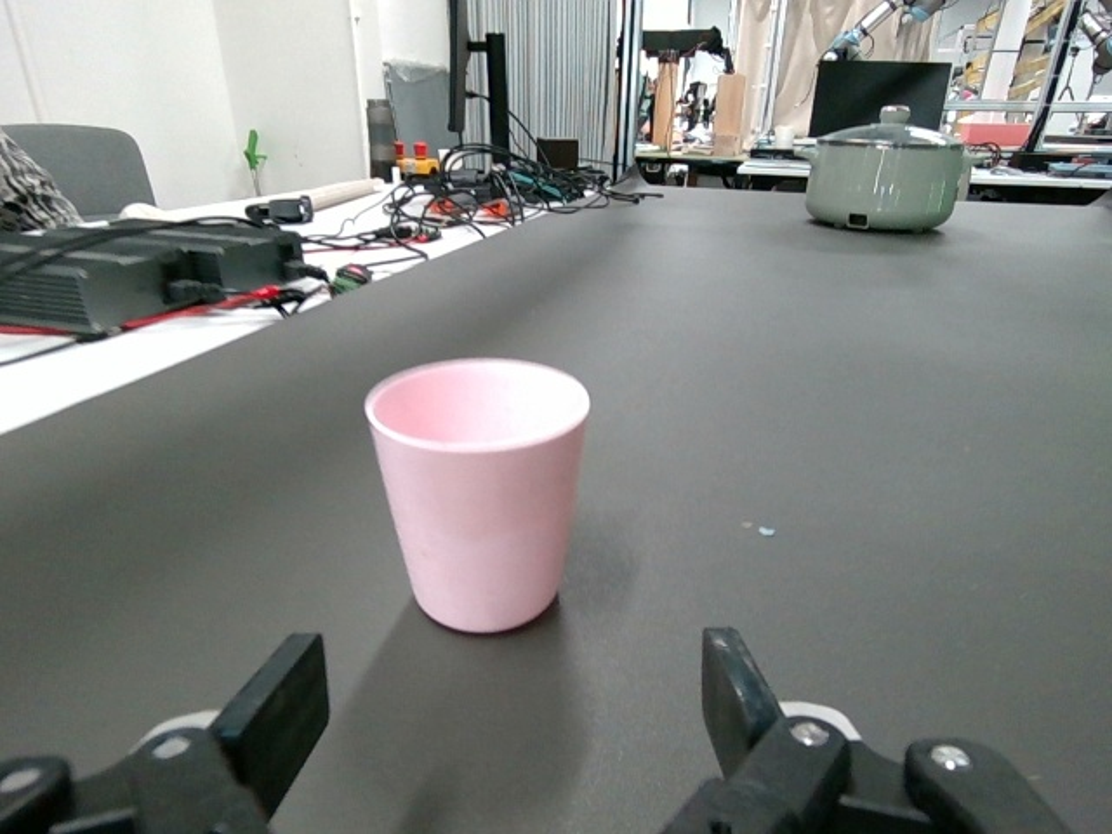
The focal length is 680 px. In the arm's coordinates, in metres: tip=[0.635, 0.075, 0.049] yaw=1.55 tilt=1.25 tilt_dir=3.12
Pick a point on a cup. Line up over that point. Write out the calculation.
Cup: at (496, 534)
Where the gripper would land: (525, 807)
Error right in the image ≈ -0.010 m
Error up in the image ≈ 0.062 m
Image right, in the arm's axes = (cos(yaw), sin(yaw)) = (cos(1.55), sin(1.55)) = (0.021, 1.000)
Image up, in the arm's axes = (-sin(yaw), cos(yaw)) = (-1.000, 0.021)
Move = error right × image right + error up × image up = -0.010 × (0.021, 1.000) + 0.062 × (-1.000, 0.021) = (-0.062, -0.009) m
Goal = tip + move = (0.635, 0.075) + (-0.062, -0.009) = (0.573, 0.066) m
Length of the move = √((-0.062)² + (-0.009)²) = 0.063 m
Already lined up (within 0.02 m)? 0.063 ≥ 0.02, so no
